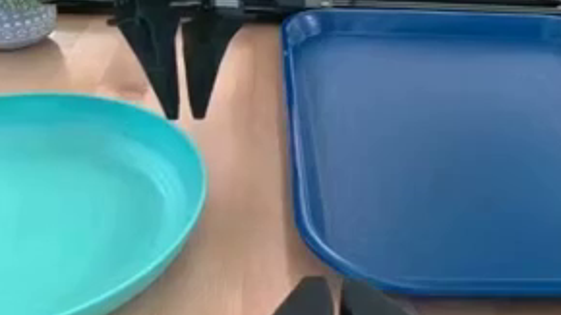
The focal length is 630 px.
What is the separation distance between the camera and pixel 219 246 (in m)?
0.378

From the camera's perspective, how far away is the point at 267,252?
1.229 ft

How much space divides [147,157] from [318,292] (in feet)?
1.208

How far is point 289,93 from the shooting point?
0.521 m

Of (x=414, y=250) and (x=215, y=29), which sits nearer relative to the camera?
(x=414, y=250)

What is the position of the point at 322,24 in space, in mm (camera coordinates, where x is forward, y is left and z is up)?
(696, -45, 145)

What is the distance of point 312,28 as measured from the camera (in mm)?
690

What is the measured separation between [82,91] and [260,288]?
30.0 centimetres

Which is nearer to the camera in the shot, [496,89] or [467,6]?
[496,89]

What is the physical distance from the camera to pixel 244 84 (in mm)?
578

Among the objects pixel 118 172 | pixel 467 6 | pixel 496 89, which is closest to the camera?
pixel 118 172

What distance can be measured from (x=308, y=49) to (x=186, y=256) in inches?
13.53

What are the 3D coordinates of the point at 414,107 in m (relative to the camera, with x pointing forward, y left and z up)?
(0.550, -0.117, 0.043)

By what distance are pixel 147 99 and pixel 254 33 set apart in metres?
0.183

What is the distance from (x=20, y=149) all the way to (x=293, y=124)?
20.3 cm

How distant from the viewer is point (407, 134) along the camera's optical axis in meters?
0.505

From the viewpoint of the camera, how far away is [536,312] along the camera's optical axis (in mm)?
340

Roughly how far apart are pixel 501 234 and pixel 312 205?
12.3 centimetres

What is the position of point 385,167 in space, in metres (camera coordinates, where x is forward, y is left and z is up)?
(0.463, -0.078, -0.008)

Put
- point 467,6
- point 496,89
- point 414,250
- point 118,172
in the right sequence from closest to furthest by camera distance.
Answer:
1. point 414,250
2. point 118,172
3. point 496,89
4. point 467,6

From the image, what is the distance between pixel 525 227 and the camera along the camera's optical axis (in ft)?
1.327

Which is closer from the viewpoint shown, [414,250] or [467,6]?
[414,250]

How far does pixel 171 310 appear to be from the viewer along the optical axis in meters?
0.330
